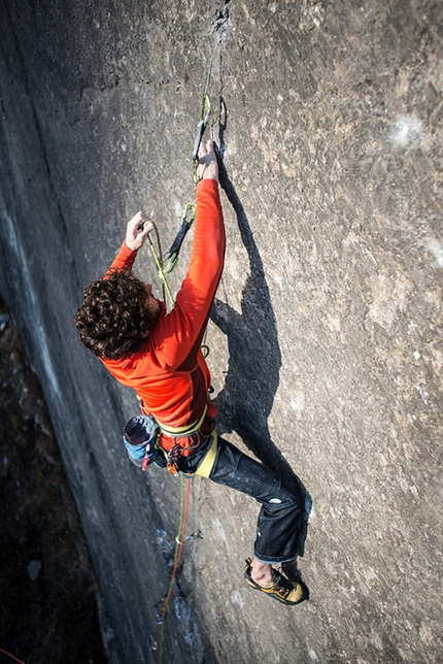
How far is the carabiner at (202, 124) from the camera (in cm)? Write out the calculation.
Opposite edges: (207, 93), (195, 163)
Real size ≈ 26.3 cm
Apparent size = √((207 - 195)² + (163 - 93)²) = 71 px
Focal length ≈ 520 px
Depth = focal length · real size / apparent size = 520 · 26.3 / 71 = 192.6 cm
